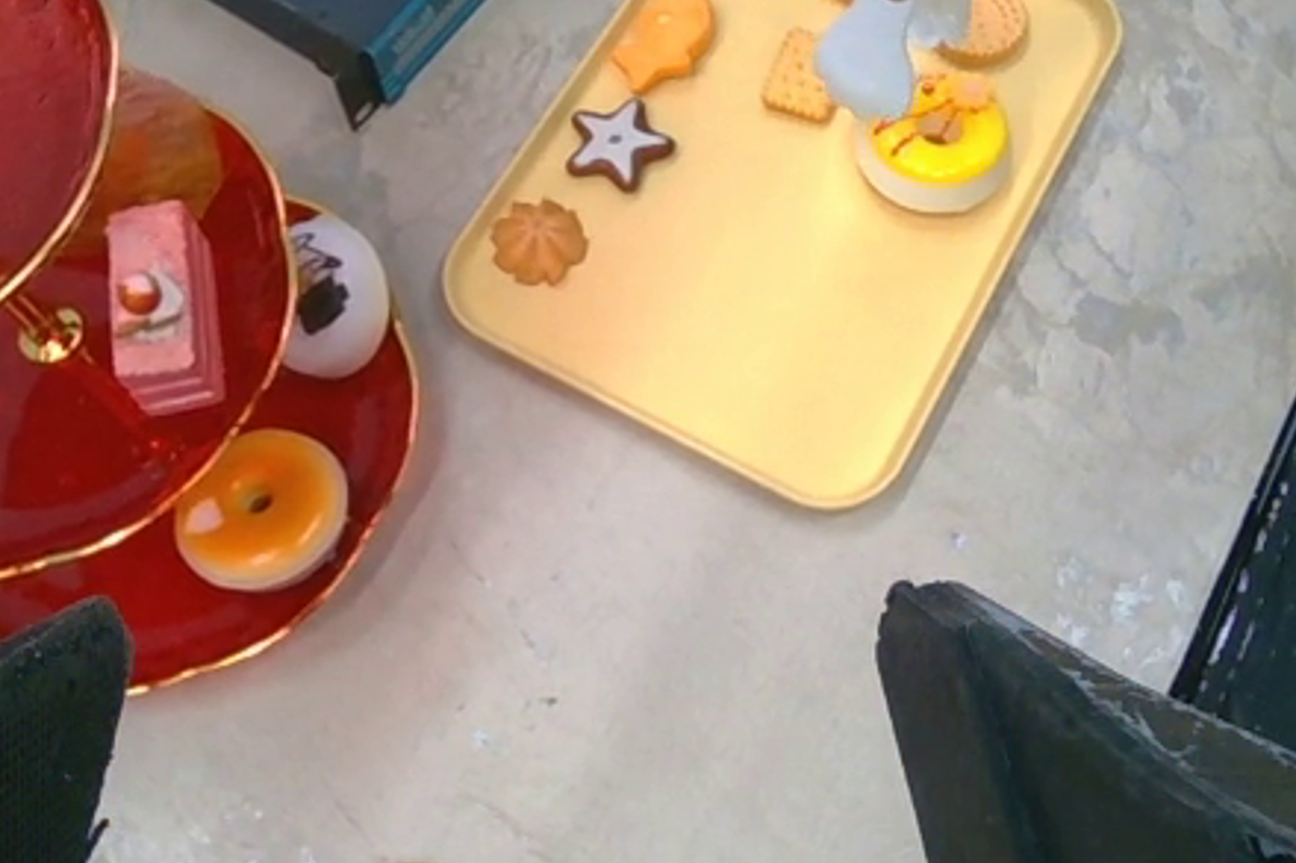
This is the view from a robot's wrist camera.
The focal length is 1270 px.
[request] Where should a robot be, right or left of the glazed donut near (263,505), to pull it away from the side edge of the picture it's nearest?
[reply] right
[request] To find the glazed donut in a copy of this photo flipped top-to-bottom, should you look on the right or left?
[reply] left
